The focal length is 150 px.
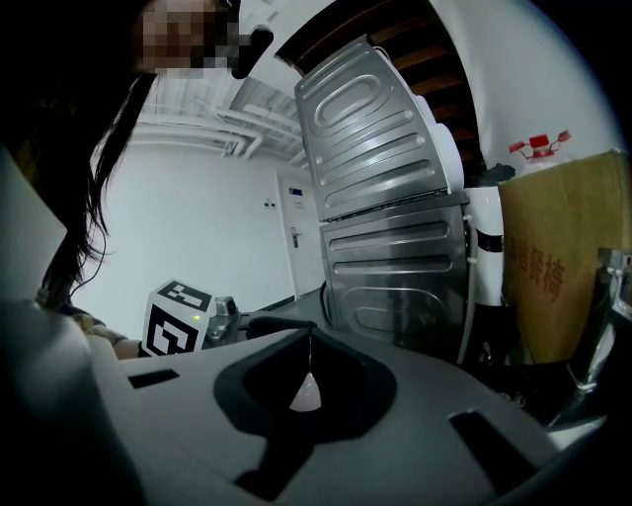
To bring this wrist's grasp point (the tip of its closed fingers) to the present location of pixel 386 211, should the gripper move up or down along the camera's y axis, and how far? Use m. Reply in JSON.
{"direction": "up", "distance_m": 0.186}

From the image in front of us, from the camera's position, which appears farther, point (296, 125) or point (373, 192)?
point (296, 125)

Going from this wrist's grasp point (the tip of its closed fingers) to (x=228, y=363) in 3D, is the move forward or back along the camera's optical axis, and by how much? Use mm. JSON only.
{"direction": "back", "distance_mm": 52}

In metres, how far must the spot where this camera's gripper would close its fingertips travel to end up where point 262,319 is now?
0.12

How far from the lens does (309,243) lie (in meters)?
2.50

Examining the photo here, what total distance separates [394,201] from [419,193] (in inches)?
2.94

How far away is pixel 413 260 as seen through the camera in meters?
0.39

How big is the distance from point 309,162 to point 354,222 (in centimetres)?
33.8

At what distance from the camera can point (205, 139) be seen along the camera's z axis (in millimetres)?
1302

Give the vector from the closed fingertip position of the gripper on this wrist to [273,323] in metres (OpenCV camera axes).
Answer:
(-0.051, 0.044, 0.090)

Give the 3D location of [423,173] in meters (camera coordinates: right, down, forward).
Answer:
(0.301, -0.225, 0.330)

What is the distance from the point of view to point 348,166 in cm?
47.9

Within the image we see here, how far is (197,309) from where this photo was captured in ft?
0.40

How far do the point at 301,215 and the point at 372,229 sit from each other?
2.09 m

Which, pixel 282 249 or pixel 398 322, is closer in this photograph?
pixel 398 322

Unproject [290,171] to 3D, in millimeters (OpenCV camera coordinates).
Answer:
(-402, -1432, 2354)

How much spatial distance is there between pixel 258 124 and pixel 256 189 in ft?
2.73

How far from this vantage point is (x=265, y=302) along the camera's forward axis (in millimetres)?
1853

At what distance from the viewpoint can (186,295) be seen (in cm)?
13.0

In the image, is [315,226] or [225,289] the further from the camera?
[315,226]

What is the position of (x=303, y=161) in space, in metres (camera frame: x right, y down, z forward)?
(-0.186, -1.639, 2.373)

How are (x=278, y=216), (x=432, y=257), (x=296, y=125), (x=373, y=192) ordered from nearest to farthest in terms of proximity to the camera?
(x=432, y=257), (x=373, y=192), (x=296, y=125), (x=278, y=216)

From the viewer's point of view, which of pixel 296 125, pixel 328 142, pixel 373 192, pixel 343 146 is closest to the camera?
pixel 373 192

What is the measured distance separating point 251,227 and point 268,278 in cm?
69.2

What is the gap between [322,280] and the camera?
2633 mm

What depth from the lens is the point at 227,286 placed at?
5.075 ft

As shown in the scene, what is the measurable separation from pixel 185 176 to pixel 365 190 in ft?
6.31
